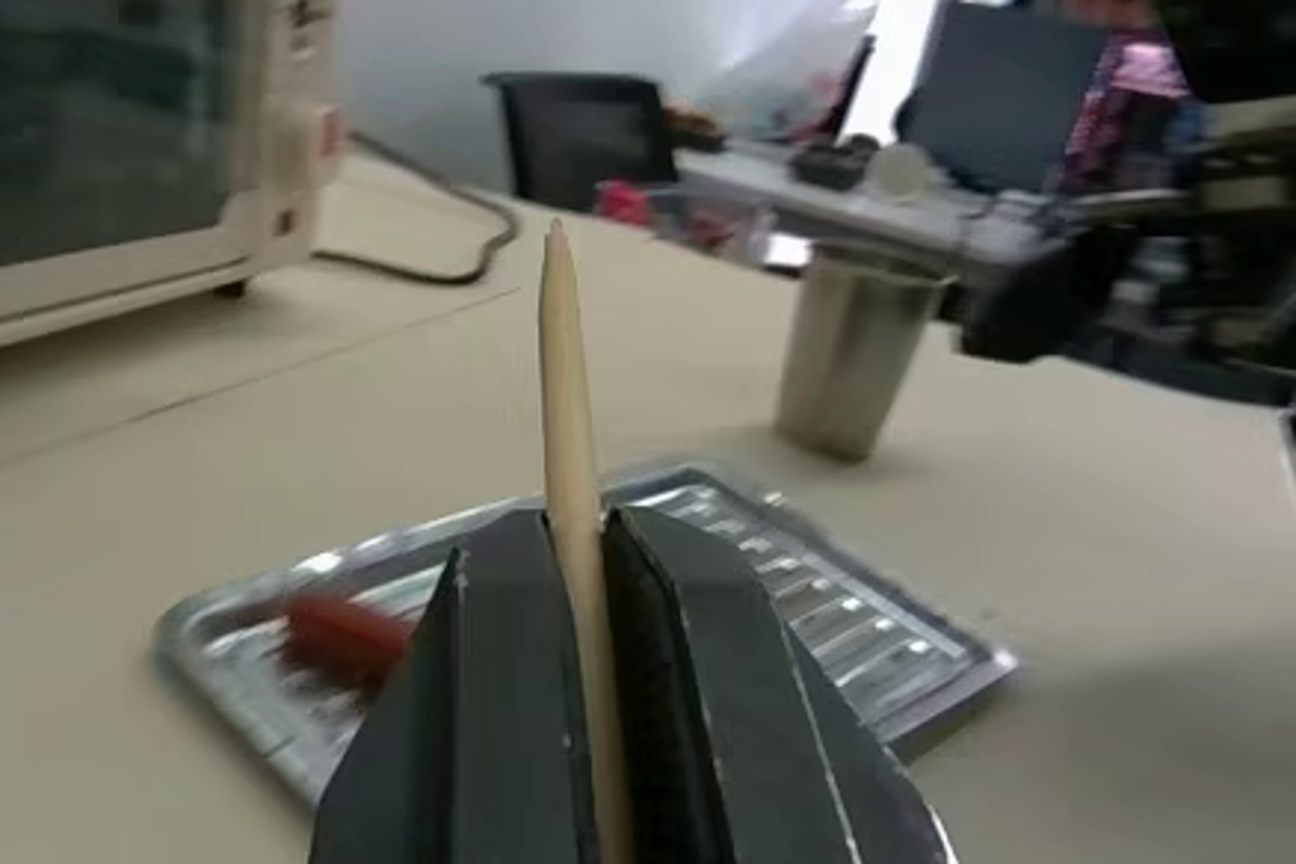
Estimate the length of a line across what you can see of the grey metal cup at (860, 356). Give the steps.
Physical size ≈ 5.2 cm
Opposite edges: (790, 333), (905, 371)
Apparent size = √((905 - 790)² + (371 - 333)²) = 121 px
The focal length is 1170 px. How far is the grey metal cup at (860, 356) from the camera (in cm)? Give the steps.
Distance = focal length × physical size / apparent size = 1170 × 5.2 / 121 = 50.3 cm
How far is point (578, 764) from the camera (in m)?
0.066
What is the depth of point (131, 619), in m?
0.327
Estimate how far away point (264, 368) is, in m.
0.527
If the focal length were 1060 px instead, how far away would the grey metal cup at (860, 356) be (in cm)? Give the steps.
Distance = focal length × physical size / apparent size = 1060 × 5.2 / 121 = 45.6 cm
